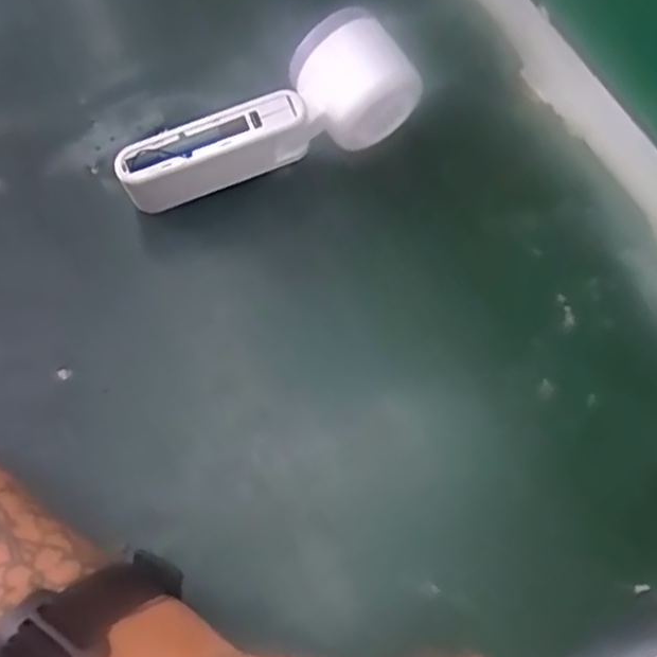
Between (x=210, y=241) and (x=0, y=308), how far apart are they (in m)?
0.115

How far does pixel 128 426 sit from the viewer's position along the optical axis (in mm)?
331

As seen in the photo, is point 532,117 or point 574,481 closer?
point 574,481

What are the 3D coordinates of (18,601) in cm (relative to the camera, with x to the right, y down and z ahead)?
(-10.2, 9.0, 22.9)

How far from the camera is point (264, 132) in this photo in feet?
1.184

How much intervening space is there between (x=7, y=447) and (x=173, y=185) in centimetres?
15.2

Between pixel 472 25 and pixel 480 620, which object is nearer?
pixel 480 620

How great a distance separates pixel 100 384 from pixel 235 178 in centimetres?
13.2

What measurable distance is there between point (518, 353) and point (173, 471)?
0.585ft

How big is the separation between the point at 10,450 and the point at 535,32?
375 millimetres

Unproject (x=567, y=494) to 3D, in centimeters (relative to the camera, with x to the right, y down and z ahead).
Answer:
(10.9, 7.6, 32.1)

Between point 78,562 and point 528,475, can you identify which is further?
point 528,475

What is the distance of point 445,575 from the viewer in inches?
12.10

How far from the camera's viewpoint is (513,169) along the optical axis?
39.9 centimetres

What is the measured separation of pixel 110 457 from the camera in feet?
1.057

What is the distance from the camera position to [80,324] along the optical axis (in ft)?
1.177

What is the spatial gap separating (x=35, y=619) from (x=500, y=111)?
347 millimetres

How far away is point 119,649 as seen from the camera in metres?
0.221

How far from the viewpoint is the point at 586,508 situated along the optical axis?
31.8cm

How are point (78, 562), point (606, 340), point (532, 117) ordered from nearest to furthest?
point (78, 562), point (606, 340), point (532, 117)

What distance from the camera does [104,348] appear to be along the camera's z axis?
35.3 cm

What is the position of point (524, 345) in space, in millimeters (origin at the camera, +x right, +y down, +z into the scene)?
(98, 9, 354)

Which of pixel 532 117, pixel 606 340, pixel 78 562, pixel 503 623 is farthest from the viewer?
pixel 532 117
